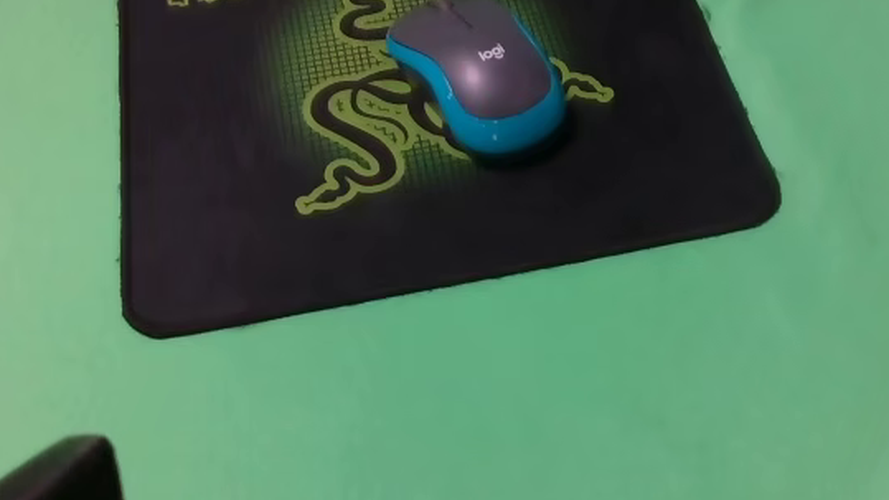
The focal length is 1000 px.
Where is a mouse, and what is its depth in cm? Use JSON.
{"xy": [479, 73], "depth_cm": 41.7}
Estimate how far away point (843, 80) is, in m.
0.46
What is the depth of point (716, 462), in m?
0.37
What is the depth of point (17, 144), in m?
0.44
